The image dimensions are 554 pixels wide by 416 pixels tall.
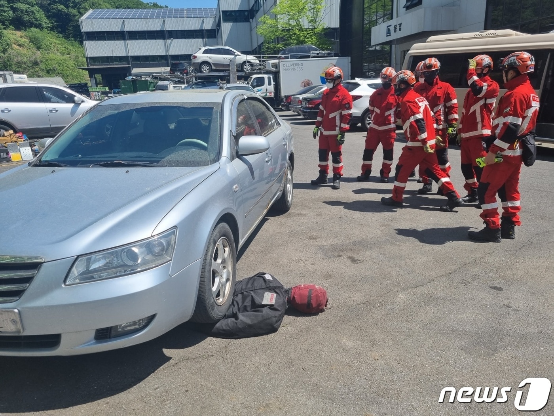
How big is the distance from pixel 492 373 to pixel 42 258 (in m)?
2.80

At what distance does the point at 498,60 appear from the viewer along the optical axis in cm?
1155

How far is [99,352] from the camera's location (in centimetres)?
280

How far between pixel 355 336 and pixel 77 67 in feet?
224

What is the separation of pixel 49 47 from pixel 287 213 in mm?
78381

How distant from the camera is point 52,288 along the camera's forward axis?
7.73 ft

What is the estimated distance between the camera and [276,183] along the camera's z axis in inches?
207

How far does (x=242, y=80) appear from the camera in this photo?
28891mm

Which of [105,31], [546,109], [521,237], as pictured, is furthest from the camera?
[105,31]

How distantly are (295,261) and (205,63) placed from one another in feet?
85.6

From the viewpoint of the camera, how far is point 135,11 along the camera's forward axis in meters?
61.9

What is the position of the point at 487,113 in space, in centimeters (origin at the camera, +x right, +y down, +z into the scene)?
(303, -137, 626)

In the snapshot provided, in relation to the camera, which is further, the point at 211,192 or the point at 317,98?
the point at 317,98

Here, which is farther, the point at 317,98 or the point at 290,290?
the point at 317,98

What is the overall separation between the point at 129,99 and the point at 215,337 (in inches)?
102

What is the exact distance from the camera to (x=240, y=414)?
2.47 m

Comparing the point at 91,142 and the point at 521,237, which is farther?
the point at 521,237

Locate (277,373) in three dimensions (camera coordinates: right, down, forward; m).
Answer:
(0.00, 1.07, 2.80)

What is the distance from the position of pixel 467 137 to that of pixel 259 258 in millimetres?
3789

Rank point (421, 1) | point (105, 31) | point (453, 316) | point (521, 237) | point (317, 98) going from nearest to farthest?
point (453, 316)
point (521, 237)
point (317, 98)
point (421, 1)
point (105, 31)

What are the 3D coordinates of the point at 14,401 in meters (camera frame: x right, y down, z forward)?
(-1.55, 1.14, 2.57)

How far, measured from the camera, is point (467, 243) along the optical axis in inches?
200

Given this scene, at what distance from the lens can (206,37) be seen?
62875 mm
